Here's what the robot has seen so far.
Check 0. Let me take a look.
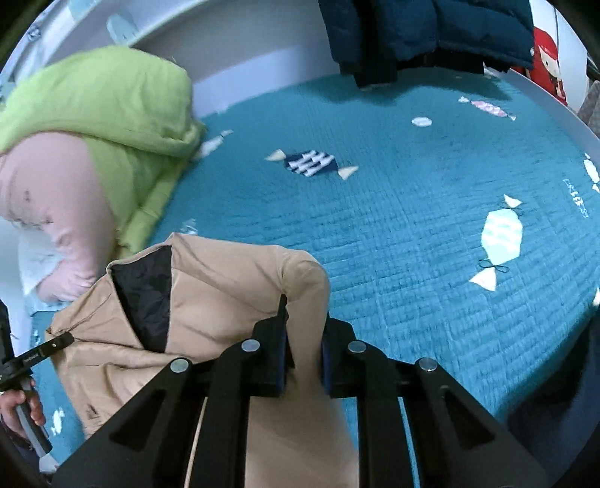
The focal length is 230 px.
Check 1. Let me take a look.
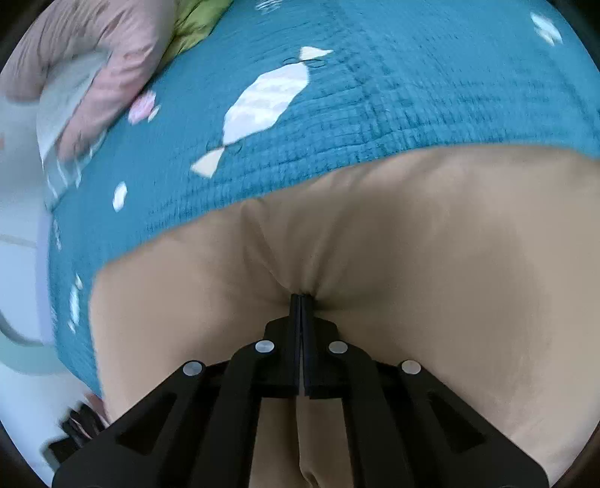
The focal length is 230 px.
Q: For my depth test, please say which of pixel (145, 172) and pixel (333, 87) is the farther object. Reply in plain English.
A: Pixel (145, 172), it's more distant.
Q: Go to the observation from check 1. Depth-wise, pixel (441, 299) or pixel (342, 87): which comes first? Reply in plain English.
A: pixel (441, 299)
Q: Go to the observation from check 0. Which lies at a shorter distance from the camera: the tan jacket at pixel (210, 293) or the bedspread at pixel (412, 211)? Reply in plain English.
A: The tan jacket is nearer the lens.
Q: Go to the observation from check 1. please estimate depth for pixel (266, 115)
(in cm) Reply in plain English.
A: Somewhere near 18.7 cm.
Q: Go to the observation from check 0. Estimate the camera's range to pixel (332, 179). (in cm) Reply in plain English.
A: Depth: 36.5 cm.
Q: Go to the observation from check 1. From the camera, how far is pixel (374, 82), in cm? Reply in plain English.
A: Around 15.6 cm.
